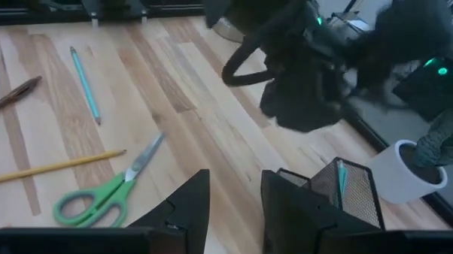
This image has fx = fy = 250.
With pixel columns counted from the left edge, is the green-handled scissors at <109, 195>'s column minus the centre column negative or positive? negative
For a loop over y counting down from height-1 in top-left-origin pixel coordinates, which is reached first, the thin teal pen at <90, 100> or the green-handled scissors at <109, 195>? the green-handled scissors
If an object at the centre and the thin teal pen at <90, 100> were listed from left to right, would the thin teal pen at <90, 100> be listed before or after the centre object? before
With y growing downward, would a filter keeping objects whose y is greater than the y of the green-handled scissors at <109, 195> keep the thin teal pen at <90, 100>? no
